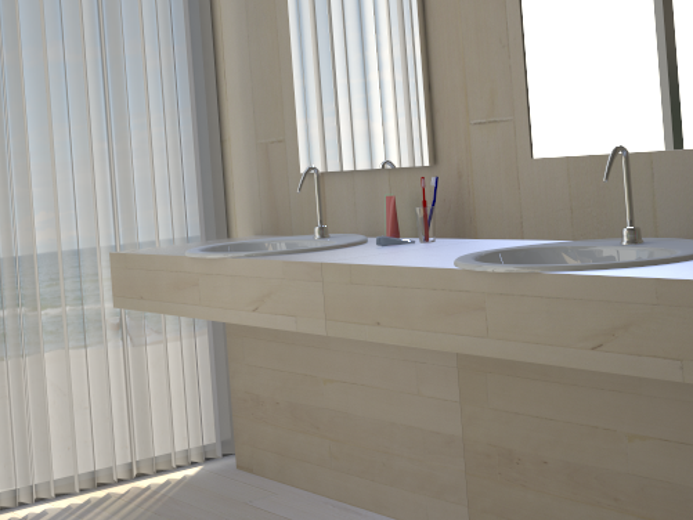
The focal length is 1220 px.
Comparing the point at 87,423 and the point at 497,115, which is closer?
the point at 497,115

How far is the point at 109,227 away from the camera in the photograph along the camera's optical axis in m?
4.01

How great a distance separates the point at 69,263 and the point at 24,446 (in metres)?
0.57

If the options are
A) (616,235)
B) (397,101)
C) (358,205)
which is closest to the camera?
(616,235)

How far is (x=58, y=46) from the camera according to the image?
3.88m

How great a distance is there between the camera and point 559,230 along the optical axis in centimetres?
302

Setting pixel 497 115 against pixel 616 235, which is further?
pixel 497 115

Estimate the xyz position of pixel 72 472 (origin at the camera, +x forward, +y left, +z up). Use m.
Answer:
(3.96, 0.86, -0.66)

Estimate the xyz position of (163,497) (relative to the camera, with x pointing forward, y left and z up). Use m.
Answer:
(3.95, 0.57, -0.74)

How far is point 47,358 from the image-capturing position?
12.9 feet

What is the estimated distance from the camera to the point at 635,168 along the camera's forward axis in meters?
2.80

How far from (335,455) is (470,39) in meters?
1.32

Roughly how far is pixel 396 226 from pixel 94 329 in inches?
47.5

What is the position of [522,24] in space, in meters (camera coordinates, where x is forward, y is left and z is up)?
(3.05, -0.44, 0.60)

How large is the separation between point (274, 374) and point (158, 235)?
0.61m

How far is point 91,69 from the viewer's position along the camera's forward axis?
3.98m

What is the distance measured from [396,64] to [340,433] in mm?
1101

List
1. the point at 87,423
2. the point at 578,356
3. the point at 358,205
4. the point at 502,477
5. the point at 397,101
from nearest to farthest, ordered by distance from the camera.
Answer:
1. the point at 578,356
2. the point at 502,477
3. the point at 397,101
4. the point at 358,205
5. the point at 87,423

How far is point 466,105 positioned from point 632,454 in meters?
1.03

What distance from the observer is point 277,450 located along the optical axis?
3.99 meters

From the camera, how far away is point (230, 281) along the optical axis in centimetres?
332

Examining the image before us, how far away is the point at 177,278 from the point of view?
3565 millimetres

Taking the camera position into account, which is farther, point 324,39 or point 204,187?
point 204,187
